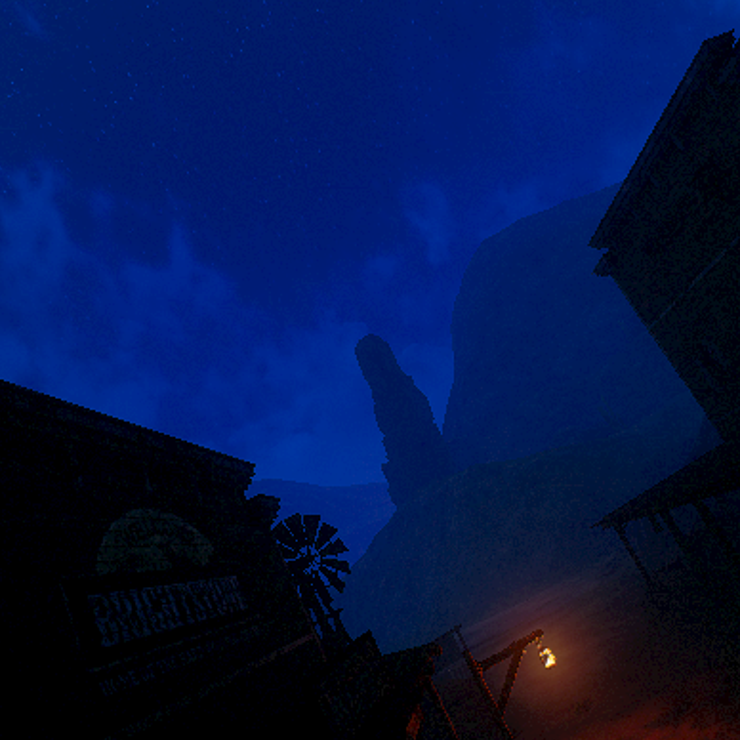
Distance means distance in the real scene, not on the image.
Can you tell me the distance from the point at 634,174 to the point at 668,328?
5.65 m

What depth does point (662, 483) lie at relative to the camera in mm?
21541

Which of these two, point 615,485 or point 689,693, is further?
point 615,485

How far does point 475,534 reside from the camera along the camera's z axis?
194 feet

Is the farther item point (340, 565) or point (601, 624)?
point (601, 624)

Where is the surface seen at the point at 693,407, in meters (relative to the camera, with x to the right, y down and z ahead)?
(34.87, 4.04, 63.47)

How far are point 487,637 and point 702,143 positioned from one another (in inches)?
1248

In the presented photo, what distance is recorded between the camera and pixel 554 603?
3693 centimetres

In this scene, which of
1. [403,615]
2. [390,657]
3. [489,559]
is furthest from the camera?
[403,615]

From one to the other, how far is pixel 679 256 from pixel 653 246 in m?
1.23

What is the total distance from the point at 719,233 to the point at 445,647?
21606mm

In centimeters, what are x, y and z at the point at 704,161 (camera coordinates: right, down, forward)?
(926, -575, 1626)

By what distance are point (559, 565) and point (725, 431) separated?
32503 mm

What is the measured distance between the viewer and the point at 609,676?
1786cm

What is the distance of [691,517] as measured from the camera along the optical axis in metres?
34.7

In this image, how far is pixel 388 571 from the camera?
7475 cm

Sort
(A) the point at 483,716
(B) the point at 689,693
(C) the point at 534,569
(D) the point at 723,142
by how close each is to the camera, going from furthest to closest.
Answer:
1. (C) the point at 534,569
2. (A) the point at 483,716
3. (D) the point at 723,142
4. (B) the point at 689,693

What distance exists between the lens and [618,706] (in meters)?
15.1

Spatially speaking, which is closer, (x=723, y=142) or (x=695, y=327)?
(x=723, y=142)

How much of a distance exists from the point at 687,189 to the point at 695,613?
530 inches

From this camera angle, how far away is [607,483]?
53.6 metres

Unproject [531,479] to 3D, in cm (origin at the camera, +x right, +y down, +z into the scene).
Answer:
(1547, 1049, 5726)

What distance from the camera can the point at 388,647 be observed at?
207ft
